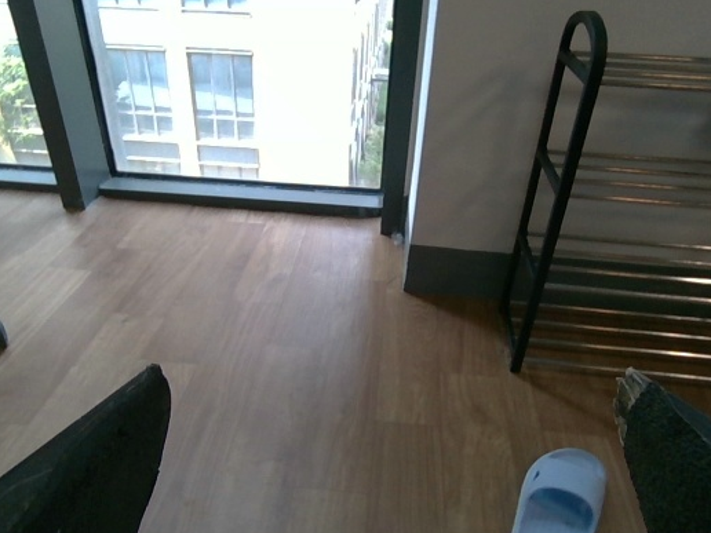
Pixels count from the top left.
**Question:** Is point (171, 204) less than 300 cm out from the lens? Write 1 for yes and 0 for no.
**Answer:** 1

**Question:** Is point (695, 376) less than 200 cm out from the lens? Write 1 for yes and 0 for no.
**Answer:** 1

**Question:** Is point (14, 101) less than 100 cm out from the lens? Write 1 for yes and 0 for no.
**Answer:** 0

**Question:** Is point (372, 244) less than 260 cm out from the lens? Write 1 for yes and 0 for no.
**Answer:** 1

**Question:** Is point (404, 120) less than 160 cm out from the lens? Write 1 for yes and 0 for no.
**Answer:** 1

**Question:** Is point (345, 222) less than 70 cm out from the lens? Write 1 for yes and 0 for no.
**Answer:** 0

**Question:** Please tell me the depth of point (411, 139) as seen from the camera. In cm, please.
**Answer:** 116.7 cm.

